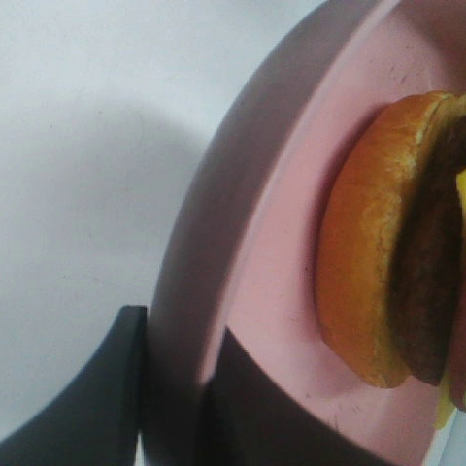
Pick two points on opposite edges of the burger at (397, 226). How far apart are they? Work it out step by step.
Physical span ≈ 8.7 cm
Edges: (364, 380), (427, 93)
Apparent span = √((427 - 364)² + (380 - 93)²) = 294 px
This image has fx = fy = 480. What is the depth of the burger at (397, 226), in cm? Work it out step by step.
Distance from the camera = focal length · physical span / apparent span = 480 · 8.7 / 294 = 14.2 cm
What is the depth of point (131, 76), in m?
0.28
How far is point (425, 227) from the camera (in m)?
0.13
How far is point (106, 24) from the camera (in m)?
0.26
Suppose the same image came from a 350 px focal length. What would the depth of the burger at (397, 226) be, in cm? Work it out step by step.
Distance from the camera = focal length · physical span / apparent span = 350 · 8.7 / 294 = 10.4 cm
